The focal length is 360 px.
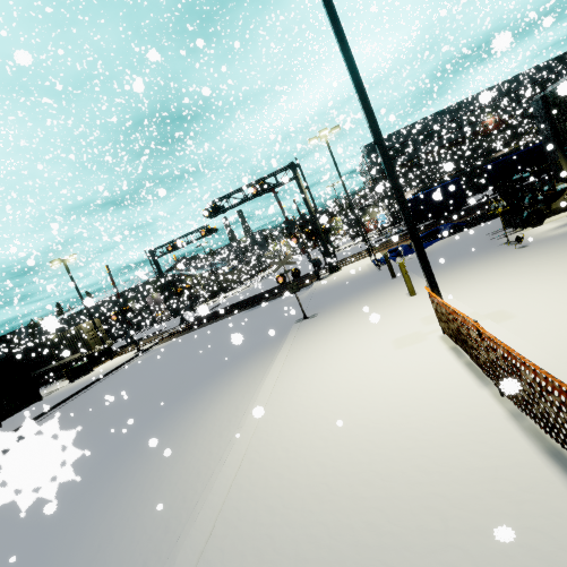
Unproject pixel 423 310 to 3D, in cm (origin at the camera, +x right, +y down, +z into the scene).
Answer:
(381, 77, 977)

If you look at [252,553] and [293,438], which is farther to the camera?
[293,438]

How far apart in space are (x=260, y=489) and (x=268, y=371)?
5.83 meters

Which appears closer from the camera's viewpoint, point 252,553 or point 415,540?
point 415,540

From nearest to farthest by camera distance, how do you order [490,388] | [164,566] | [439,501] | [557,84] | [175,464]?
[439,501] → [164,566] → [490,388] → [175,464] → [557,84]

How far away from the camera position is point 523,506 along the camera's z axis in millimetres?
3145

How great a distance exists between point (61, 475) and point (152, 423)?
11.4 meters

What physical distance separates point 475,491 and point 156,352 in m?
26.5

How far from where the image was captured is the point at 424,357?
6926 millimetres

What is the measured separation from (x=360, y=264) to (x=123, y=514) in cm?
2239

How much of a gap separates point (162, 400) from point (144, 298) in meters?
57.7

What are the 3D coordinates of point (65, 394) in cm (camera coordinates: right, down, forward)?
(-1408, 723, 2323)

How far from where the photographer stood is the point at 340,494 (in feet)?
13.8

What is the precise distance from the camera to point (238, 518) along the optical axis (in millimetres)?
4546

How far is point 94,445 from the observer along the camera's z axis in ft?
36.1

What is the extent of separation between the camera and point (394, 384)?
635cm

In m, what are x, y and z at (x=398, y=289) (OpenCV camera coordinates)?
(4.33, 0.26, 13.53)

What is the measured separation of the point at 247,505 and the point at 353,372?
363cm

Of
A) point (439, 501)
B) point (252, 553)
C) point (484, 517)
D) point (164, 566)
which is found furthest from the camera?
point (164, 566)

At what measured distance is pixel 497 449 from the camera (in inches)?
153

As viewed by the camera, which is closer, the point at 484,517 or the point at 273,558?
the point at 484,517

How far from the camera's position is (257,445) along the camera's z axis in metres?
6.22

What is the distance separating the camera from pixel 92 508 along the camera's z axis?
7029 mm
